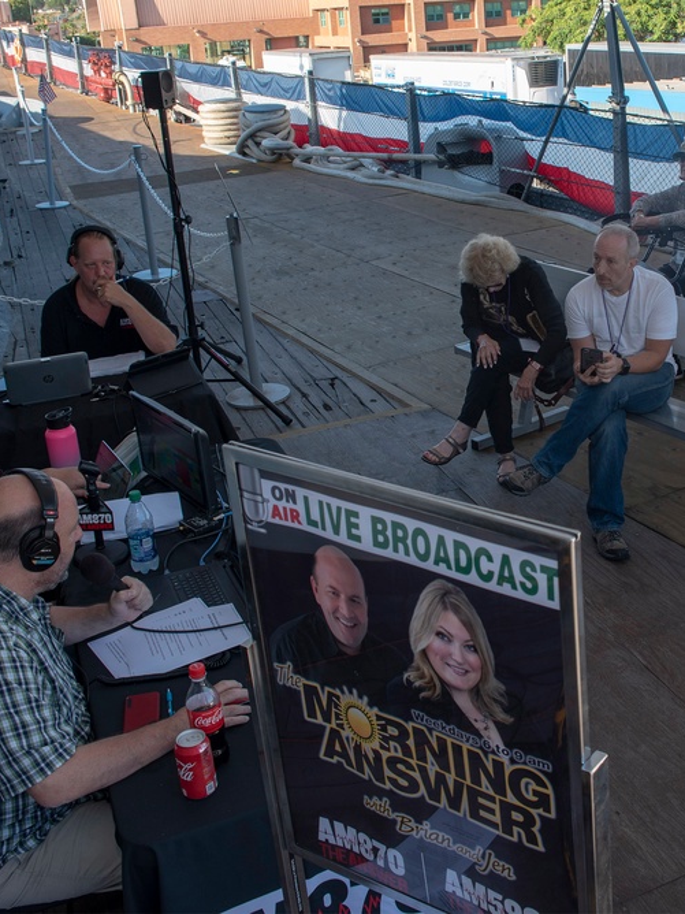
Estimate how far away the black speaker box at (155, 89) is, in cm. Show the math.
Opposite edges: (160, 69), (160, 110)
Physical span: about 25.9 cm
Apparent span = 110 - 69 = 41 px
Focal length: about 1040 px
Depth = focal length * physical span / apparent span = 1040 * 25.9 / 41 = 657.0 cm
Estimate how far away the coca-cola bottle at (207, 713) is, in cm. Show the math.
Opposite edges: (191, 663), (220, 764)
Physical span: about 25.5 cm
Apparent span = sqrt((220 - 191)^2 + (764 - 663)^2) = 105 px
Depth = focal length * physical span / apparent span = 1040 * 25.5 / 105 = 252.6 cm
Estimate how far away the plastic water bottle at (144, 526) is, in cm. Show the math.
Opposite edges: (134, 489), (147, 573)
Physical span: about 28.8 cm
Apparent span = sqrt((147 - 134)^2 + (573 - 489)^2) = 85 px
Depth = focal length * physical span / apparent span = 1040 * 28.8 / 85 = 352.4 cm
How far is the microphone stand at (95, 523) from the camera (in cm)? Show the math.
Opposite edges: (79, 464), (118, 567)
Physical span: about 38.9 cm
Apparent span = sqrt((118 - 79)^2 + (567 - 464)^2) = 110 px
Depth = focal length * physical span / apparent span = 1040 * 38.9 / 110 = 367.8 cm
